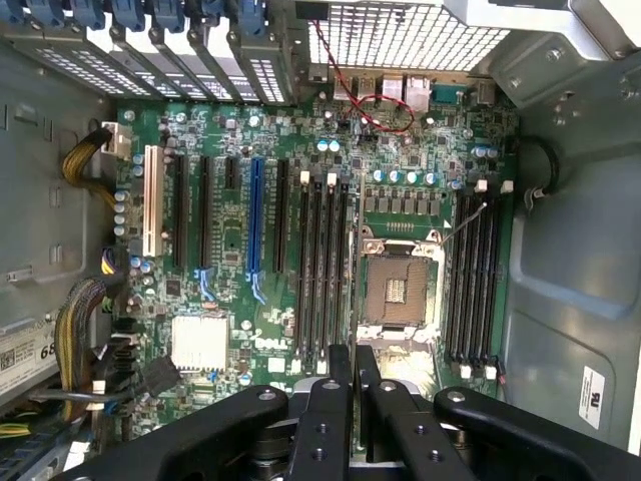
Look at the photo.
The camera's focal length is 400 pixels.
<question>the depth at the spot at column 291, row 419 in cm?</question>
<answer>10.3 cm.</answer>
<question>Determine whether the spot at column 21, row 130 is positioned farther from the camera than the spot at column 537, row 196. (Y/N)</question>
<answer>N.</answer>
<question>how far away is the spot at column 495, row 316 from the camera in this shot
Measure in cm.</question>
<answer>32.3 cm.</answer>
<question>Find the distance between the spot at column 72, row 456 and the camera. Measure in cm.</question>
<answer>28.6 cm.</answer>
<question>Taking 14 cm as the threshold, is the spot at column 128, row 294 beyond it from the camera? (Y/N)</question>
<answer>Y.</answer>
